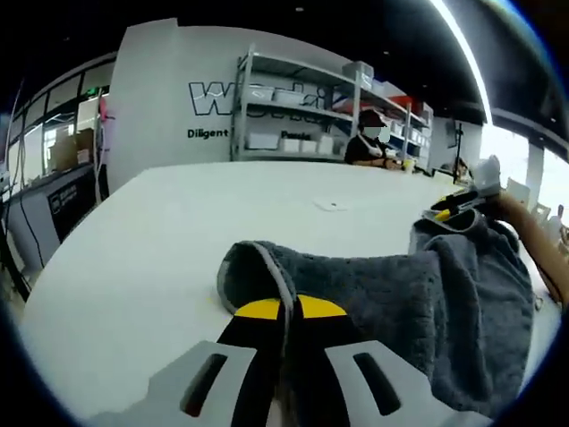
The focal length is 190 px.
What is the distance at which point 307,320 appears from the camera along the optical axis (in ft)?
0.27

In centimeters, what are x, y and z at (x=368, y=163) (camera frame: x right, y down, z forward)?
(64.7, -39.0, 133.7)

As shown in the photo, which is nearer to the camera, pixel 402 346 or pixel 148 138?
pixel 402 346

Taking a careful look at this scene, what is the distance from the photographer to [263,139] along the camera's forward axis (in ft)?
7.02

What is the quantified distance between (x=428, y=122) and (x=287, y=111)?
3668mm

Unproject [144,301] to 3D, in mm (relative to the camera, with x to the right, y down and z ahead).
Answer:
(-109, 67, 105)

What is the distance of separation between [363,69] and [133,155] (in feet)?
10.68

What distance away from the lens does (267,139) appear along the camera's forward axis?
7.101 ft

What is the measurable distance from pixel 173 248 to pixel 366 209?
12.50 inches

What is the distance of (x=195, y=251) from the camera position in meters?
0.18

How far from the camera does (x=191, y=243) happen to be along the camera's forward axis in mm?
189

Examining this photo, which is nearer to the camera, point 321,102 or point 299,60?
point 299,60

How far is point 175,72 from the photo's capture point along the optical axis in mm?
1517

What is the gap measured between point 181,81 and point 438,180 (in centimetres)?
281.2

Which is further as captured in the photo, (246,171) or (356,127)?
(356,127)

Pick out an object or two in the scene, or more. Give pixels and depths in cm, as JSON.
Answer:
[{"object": "broad white table", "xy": [158, 240], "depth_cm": 18.5}, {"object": "pale grey hem", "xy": [392, 303], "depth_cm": 11.4}]

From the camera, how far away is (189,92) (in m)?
1.74

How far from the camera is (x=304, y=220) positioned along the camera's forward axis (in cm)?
27.0
